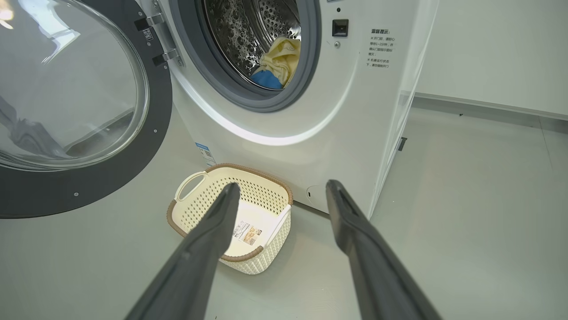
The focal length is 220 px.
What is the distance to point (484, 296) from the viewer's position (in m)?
0.425

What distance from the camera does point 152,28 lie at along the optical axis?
0.453 metres

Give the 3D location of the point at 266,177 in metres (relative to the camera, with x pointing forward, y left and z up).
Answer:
(0.571, 0.038, -0.045)

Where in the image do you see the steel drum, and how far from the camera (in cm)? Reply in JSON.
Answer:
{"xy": [239, 31], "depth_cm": 58.8}

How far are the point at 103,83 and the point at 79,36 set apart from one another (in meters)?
0.087

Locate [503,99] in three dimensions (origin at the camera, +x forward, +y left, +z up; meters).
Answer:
(0.734, -0.782, 0.214)

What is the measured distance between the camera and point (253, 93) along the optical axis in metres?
0.521

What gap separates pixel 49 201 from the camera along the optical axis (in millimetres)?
413

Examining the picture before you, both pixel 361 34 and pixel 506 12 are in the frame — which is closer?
pixel 361 34

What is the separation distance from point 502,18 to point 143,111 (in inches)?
40.13

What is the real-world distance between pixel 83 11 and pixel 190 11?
0.598 feet

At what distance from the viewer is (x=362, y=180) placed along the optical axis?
1.430ft

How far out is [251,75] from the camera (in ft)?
1.957

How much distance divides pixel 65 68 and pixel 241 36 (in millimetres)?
390

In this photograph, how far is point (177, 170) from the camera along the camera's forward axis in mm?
871

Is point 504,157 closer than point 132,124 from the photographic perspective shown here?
No

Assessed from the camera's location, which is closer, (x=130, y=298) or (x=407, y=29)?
(x=407, y=29)

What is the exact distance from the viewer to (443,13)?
0.664m
